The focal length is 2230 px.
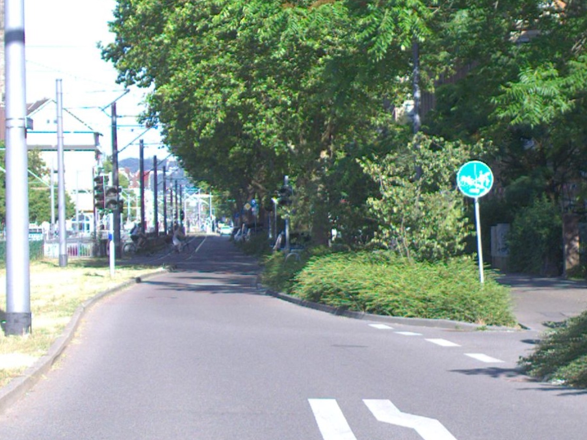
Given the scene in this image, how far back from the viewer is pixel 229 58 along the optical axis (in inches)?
2808

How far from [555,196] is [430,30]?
18.1 m

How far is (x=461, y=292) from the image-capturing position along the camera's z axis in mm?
36452

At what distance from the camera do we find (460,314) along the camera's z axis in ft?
119

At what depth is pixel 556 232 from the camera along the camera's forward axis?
6404 centimetres

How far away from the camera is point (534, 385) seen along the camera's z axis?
22.8 m

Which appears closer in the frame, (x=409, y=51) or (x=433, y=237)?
(x=433, y=237)

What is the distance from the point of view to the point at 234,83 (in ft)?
241

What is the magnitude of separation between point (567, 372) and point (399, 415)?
18.6 ft

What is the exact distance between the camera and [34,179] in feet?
98.7

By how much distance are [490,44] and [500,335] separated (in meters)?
12.0

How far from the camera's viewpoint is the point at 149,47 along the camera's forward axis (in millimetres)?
73825

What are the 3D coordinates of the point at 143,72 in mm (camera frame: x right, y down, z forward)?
(-5234, -5120, 77832)

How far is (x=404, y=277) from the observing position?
127 ft

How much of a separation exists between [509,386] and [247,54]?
4984 cm

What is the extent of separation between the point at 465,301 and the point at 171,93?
39440mm

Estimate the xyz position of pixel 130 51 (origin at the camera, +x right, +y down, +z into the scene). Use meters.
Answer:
(-5.59, -5.73, 76.38)

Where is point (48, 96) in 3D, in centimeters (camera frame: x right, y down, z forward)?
(-332, -167, 3023)

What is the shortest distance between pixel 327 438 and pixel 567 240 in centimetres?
4734
